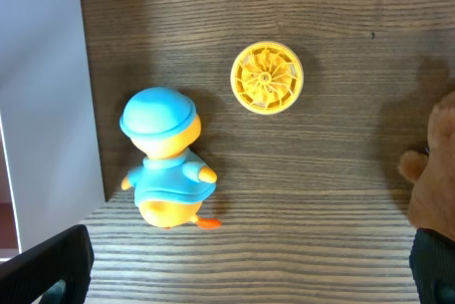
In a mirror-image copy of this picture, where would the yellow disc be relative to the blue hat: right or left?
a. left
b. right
a.
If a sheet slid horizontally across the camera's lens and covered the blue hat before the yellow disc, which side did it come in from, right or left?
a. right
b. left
b.
